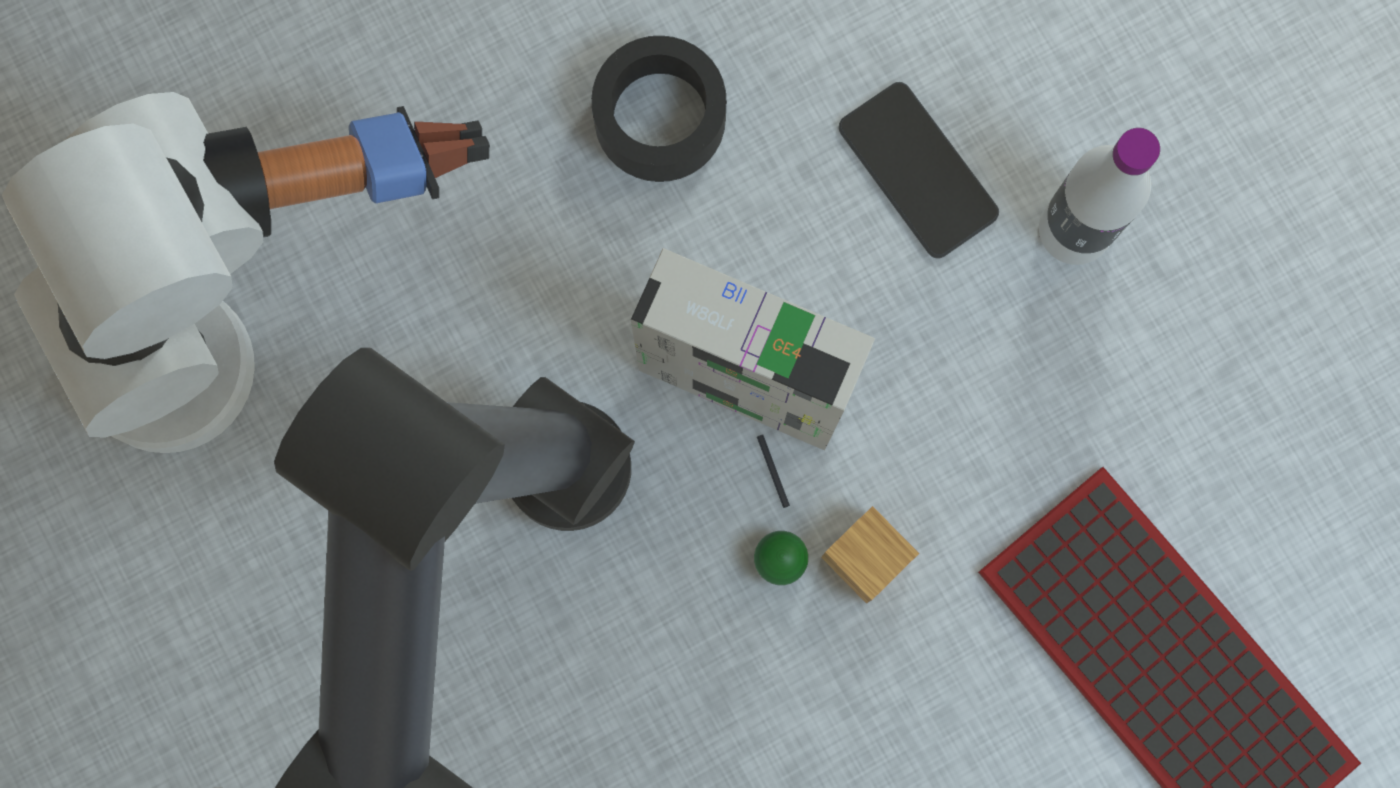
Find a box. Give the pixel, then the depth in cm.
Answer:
(747,349), 136.4 cm

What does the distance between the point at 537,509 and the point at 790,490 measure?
202mm

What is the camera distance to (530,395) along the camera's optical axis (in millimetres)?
1427

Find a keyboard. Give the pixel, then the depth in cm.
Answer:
[1160,650], 152.4 cm

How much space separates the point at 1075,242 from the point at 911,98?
0.188m

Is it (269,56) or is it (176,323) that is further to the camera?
(269,56)

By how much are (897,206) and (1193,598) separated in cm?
39.0

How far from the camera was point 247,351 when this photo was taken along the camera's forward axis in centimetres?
155.0

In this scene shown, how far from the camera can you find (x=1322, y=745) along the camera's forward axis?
1512mm

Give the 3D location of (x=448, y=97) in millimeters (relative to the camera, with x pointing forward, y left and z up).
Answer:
(1612, 207, 244)

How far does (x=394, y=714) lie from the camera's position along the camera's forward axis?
0.994 metres

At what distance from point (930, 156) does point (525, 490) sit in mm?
536

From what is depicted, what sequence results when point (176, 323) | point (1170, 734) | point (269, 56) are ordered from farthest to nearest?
point (269, 56)
point (1170, 734)
point (176, 323)

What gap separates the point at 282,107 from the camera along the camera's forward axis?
5.282ft

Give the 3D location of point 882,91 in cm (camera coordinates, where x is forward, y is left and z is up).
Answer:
(160.6, -15.0, 24.8)

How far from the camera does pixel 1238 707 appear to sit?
1520 millimetres

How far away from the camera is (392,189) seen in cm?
142.4

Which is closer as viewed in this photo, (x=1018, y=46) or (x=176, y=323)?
(x=176, y=323)

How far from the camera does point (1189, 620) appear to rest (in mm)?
1527
